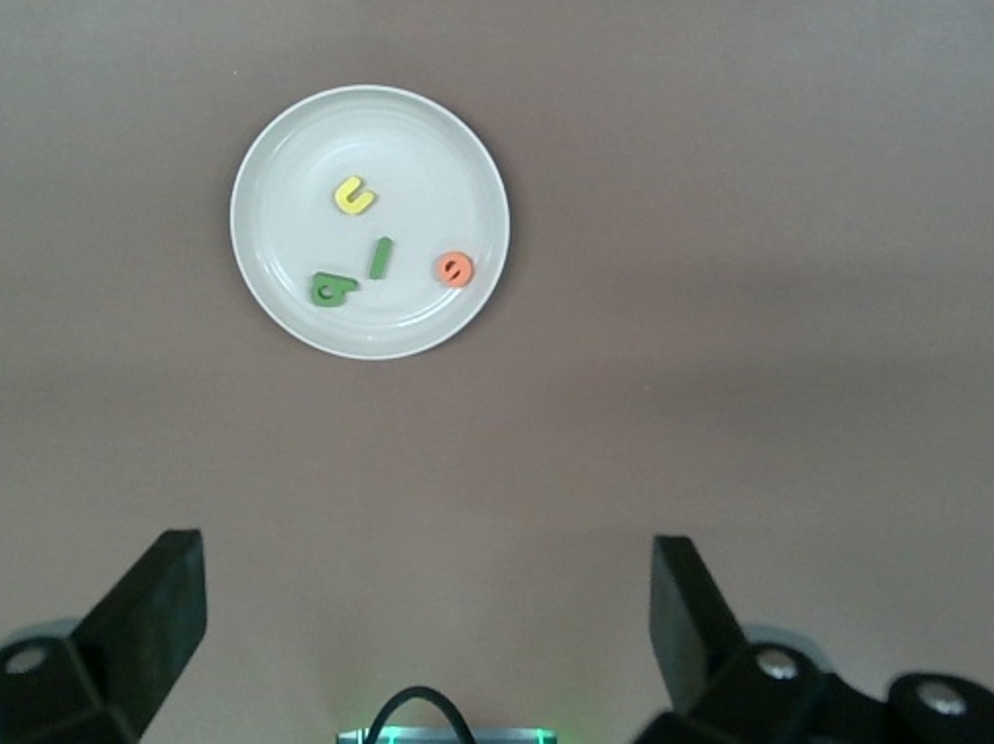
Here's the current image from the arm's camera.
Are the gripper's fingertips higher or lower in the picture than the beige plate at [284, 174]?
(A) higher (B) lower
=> (B) lower
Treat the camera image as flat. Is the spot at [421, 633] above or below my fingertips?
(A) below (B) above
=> (A) below
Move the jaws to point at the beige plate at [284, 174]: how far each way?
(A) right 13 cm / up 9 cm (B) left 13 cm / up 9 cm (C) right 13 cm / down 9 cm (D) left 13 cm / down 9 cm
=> (B) left 13 cm / up 9 cm
